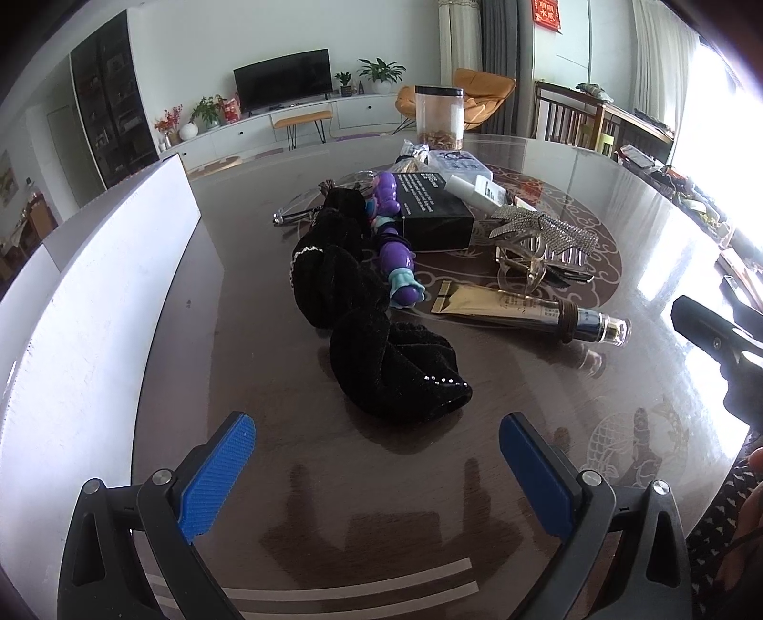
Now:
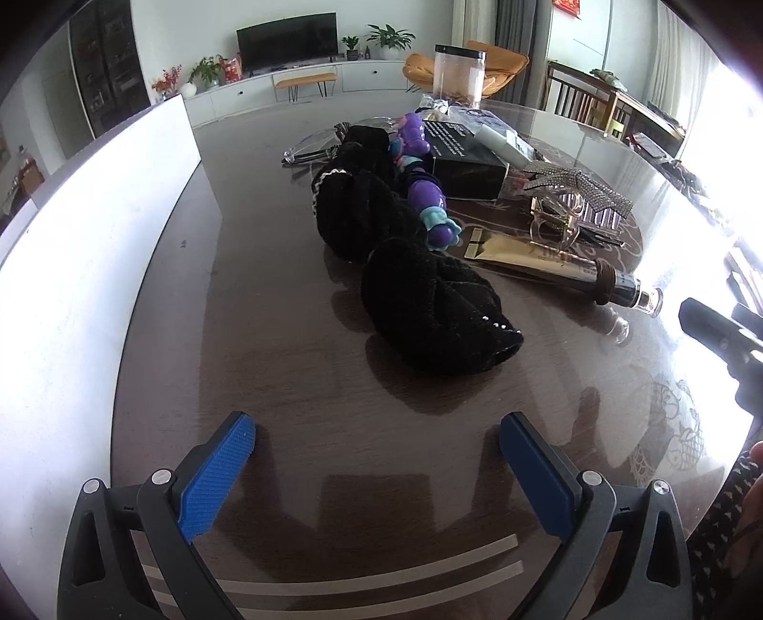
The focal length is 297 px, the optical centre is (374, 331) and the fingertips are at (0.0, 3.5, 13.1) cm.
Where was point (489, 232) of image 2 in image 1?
[457, 283]
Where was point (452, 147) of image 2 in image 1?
[422, 202]
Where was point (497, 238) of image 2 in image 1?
[463, 289]
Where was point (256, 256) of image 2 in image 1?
[253, 318]
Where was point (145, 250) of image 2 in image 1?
[154, 309]
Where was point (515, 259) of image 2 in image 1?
[478, 309]
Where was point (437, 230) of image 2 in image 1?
[402, 291]
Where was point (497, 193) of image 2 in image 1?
[468, 242]
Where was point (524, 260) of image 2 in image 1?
[487, 309]
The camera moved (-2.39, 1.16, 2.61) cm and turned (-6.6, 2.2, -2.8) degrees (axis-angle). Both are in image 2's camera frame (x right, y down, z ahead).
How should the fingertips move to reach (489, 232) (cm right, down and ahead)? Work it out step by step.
Match in image 1: (457, 283)
Lens distortion: too large to triangulate
Depth by eye ~ 19.5 cm
Right of the camera ~ 8.3 cm
Down from the camera ~ -7.2 cm
Offset = (right, down, depth) - fingertips = (8.3, -7.2, 19.5) - (0.0, 3.5, 13.1) = (8.3, -10.7, 6.4) cm
Would the fingertips close on that exact spot? no
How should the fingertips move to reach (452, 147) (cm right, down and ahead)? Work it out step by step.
Match in image 1: (422, 202)
Lens distortion: too large to triangulate
Depth by eye ~ 19.2 cm
Right of the camera ~ 6.0 cm
Down from the camera ~ -14.3 cm
Offset = (right, down, depth) - fingertips = (6.0, -14.3, 19.2) - (0.0, 3.5, 13.1) = (6.0, -17.8, 6.1) cm
Would the fingertips close on that exact spot? no
